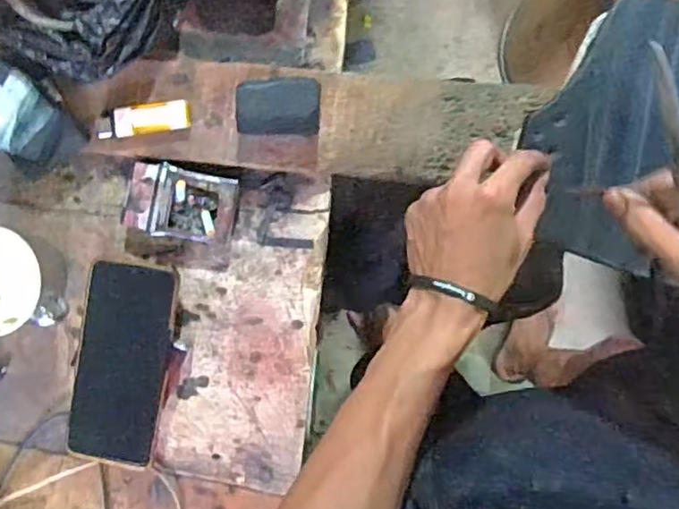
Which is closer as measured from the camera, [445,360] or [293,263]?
[445,360]

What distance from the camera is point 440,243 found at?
0.464m

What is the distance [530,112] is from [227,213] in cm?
26.1

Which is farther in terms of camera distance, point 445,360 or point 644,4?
point 644,4

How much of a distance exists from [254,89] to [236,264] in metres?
0.154

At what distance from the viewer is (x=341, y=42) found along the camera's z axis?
0.532 m

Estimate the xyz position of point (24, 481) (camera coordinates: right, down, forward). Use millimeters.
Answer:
(-291, 210, 543)

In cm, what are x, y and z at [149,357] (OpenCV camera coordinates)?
(-16.1, 8.6, 50.6)

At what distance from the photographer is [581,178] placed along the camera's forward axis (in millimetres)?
521

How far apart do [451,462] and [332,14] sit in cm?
37.0

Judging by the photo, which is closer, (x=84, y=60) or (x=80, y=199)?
(x=84, y=60)

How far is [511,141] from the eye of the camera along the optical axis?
0.528 meters

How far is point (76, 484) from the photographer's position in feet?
1.814

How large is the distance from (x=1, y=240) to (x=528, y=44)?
3.927 feet

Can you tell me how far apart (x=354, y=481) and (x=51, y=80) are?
1.272 feet

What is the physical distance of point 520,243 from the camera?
0.470 metres

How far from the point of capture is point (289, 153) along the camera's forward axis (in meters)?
0.526

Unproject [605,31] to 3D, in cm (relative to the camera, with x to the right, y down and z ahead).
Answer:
(20.2, -17.5, 51.1)

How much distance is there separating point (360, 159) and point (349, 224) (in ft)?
0.472

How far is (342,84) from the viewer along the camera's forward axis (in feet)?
1.689

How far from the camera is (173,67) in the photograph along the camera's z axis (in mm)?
518
